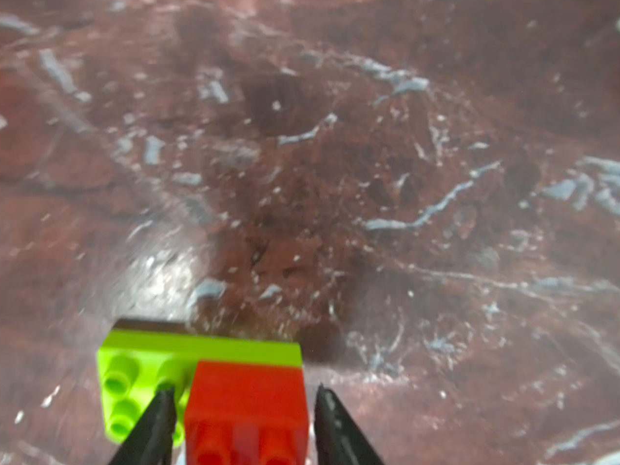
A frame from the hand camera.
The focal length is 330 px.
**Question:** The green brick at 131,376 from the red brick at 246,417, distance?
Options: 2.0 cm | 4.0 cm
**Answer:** 4.0 cm

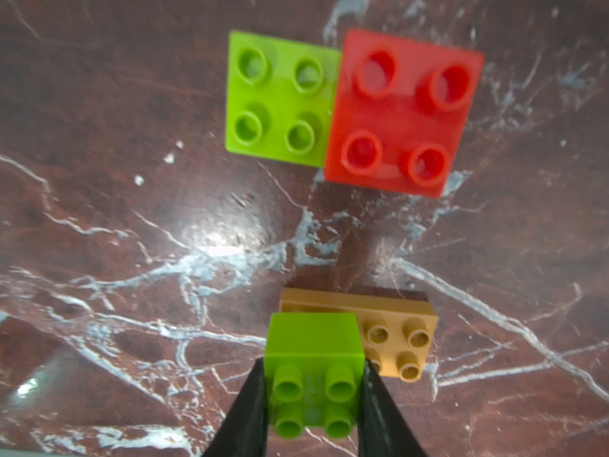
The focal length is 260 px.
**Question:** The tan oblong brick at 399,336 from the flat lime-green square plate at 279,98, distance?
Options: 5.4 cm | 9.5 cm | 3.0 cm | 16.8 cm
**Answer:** 9.5 cm

